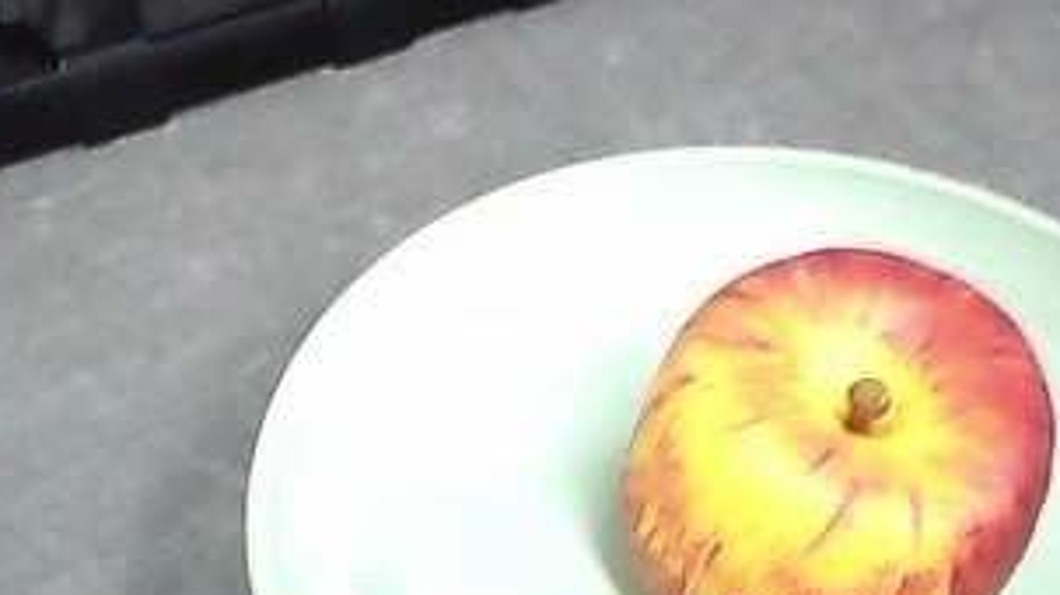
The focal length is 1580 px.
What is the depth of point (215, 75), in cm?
42.0
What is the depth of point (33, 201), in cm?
39.9
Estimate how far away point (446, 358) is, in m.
0.341
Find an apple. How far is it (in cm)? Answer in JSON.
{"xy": [837, 470], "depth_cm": 25.0}
